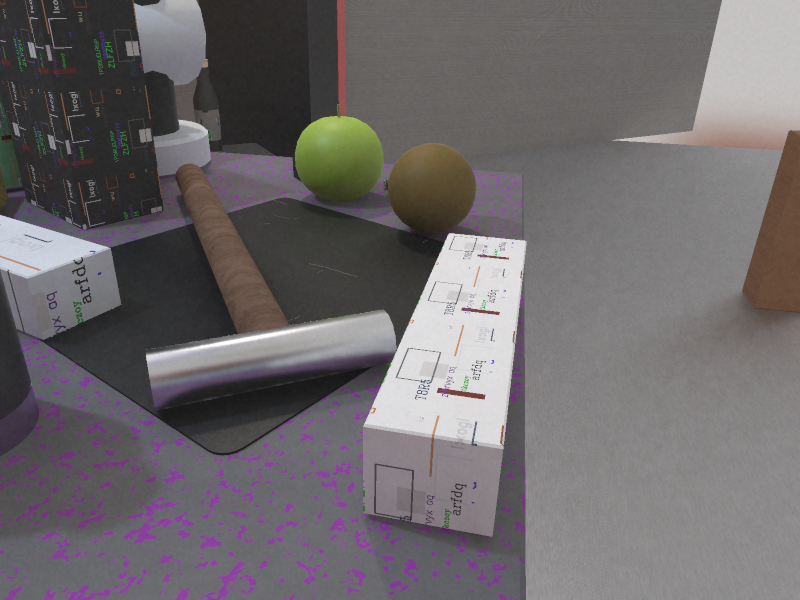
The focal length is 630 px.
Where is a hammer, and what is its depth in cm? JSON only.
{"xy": [263, 323], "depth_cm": 29.7}
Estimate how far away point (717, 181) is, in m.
3.682
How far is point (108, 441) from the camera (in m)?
0.259
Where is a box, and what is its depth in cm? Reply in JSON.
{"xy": [448, 393], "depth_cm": 22.5}
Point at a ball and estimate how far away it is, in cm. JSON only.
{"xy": [432, 188], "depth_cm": 44.4}
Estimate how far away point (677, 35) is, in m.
4.565
